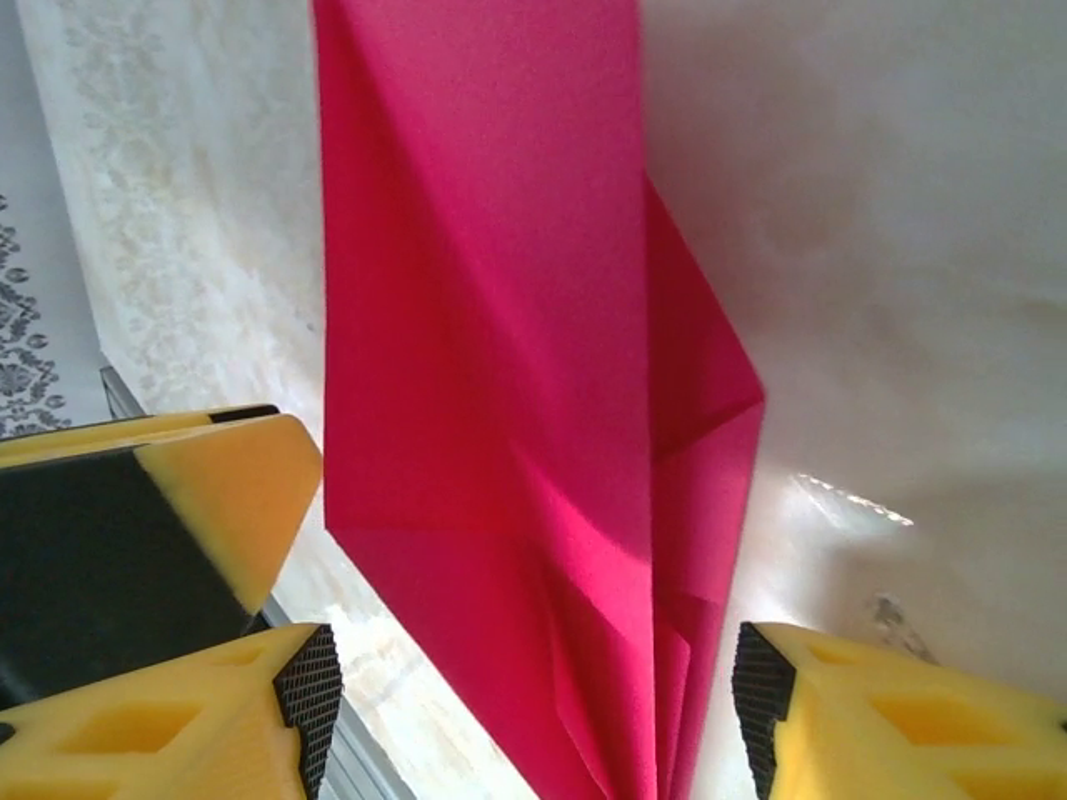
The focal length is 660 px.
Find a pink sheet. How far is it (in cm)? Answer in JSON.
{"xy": [460, 199], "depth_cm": 10.9}
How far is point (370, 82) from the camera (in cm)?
11.3
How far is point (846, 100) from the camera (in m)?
0.075
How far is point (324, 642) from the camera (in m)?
0.091
